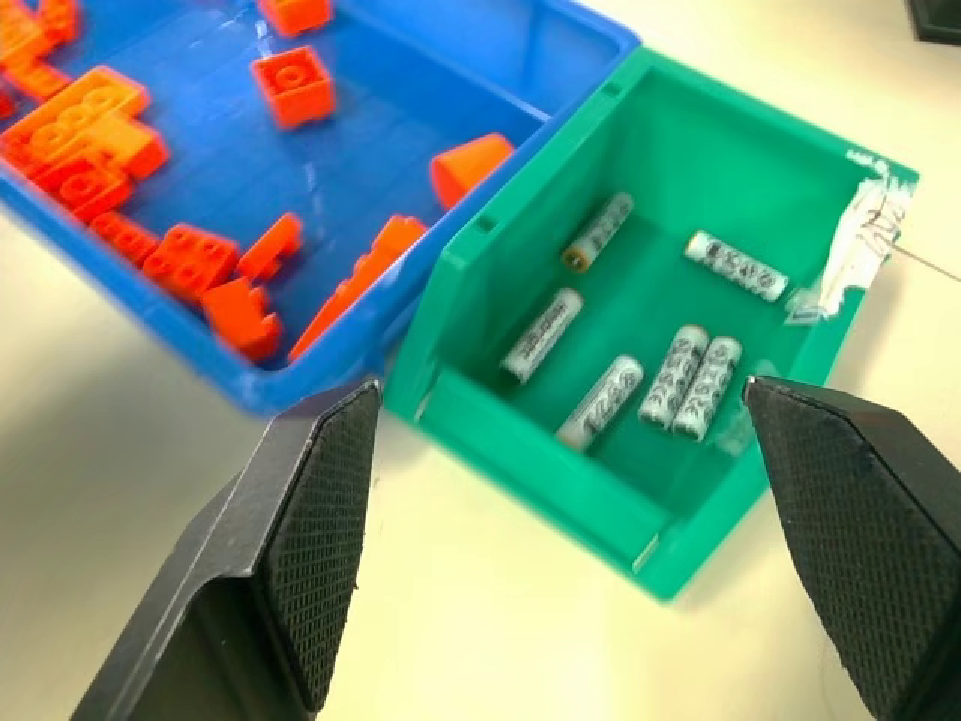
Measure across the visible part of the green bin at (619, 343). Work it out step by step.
Actual span ≈ 18.6 cm
Edge pixels: (530, 503), (755, 100)
Apparent span = √((755 - 530)² + (503 - 100)²) = 462 px
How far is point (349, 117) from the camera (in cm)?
32.2
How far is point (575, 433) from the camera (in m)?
0.237
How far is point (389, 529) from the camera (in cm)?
21.7
